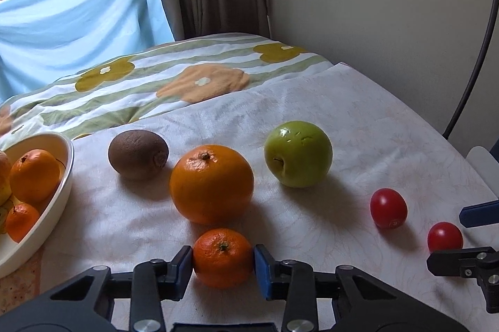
toward the white cloth near (119,226), the camera-relative depth direction for the blue cloth near (102,11): closer
Which way the large orange near (212,179) moves to reach the blue cloth near (102,11), left or right in the image: left.
For the white cloth near (119,226) to get to the green apple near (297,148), it must be dragged across the image to the right.
toward the blue cloth near (102,11), the camera-relative depth direction for the green apple: farther
the on-screen vertical direction for getting the green apple to the blue cloth near (102,11) is up
The white cloth near (119,226) is the target; the vertical direction the blue cloth near (102,11) needs to travel in the image is down.
Pushing the large orange near (212,179) to the blue cloth near (102,11) moves it, in depth from the camera, farther
the on-screen vertical direction for getting the blue cloth near (102,11) to the large orange near (212,179) is down
